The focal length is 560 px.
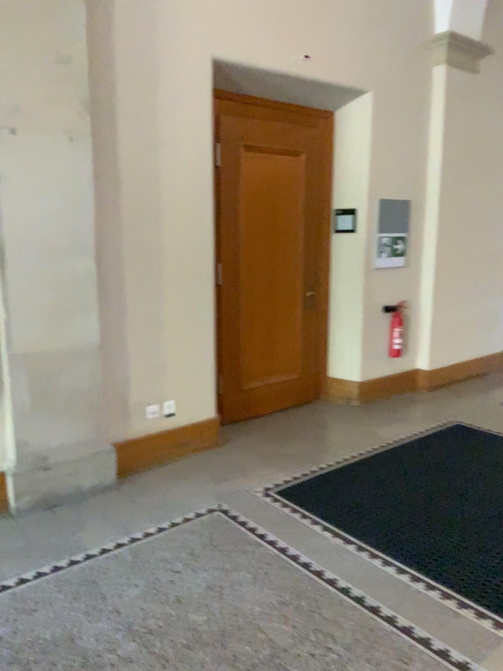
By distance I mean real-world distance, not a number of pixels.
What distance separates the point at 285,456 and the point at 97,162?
2.24 metres

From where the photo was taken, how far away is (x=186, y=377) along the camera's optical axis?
3.83 meters

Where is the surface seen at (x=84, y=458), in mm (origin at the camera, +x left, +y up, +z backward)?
(983, -770, -3305)

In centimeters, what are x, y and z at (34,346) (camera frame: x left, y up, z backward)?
(118, -10, -304)

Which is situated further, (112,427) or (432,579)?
(112,427)

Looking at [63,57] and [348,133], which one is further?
[348,133]

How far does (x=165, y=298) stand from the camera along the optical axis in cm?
365

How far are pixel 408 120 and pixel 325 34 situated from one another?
1154 mm

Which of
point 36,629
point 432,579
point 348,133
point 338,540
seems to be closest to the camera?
point 36,629

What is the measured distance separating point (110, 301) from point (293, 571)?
73.1 inches

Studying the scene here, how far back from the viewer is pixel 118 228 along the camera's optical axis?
3.38m

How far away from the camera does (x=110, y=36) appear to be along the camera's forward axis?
10.4 feet

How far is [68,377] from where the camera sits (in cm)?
320

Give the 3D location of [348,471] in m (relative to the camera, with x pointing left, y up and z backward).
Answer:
(-0.63, -0.92, -3.60)

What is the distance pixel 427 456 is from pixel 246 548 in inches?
65.3

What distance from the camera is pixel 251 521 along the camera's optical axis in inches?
117

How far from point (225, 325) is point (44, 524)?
196 cm

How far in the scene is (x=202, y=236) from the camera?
12.2ft

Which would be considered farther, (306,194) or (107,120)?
(306,194)

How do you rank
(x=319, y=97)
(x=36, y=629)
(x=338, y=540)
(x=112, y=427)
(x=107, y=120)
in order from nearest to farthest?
(x=36, y=629) < (x=338, y=540) < (x=107, y=120) < (x=112, y=427) < (x=319, y=97)

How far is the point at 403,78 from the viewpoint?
15.6 ft

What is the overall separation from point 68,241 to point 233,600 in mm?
2007

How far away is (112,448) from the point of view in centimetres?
344
